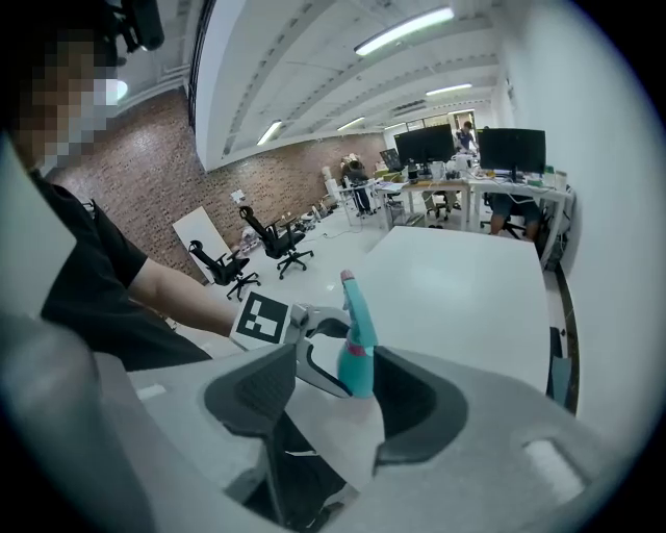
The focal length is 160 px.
Operator: How far does the camera sit from the spot at (425,178)?
(1) 2.93 m
(2) 1.37 m
Robot: (2) 1.37 m
Operator: Not the pixel distance, the real one: how far is the spot at (315,369) from the spot at (316,211)?
(1) 7.07 m
(2) 4.17 m
Robot: (2) 4.17 m
Operator: The spot at (283,126) and the spot at (402,316): which one is nearer to the camera?
(1) the spot at (402,316)
(2) the spot at (283,126)
Robot: (1) the spot at (402,316)
Operator: Tell me the distance between the spot at (283,126) and the spot at (425,178).
(1) 3.85 m
(2) 1.77 m
Robot: (1) 3.85 m
Operator: What's the camera's distance to the spot at (316,211)?
(1) 4.01 m
(2) 8.80 m
Robot: (1) 4.01 m
Operator: How far is the spot at (393,218) from me, looking through this camera?
(1) 3.60 m
(2) 1.93 m
Robot: (2) 1.93 m
Operator: Camera-to-spot at (315,369) range?
(1) 0.19 m
(2) 0.11 m
Robot: (1) 0.19 m
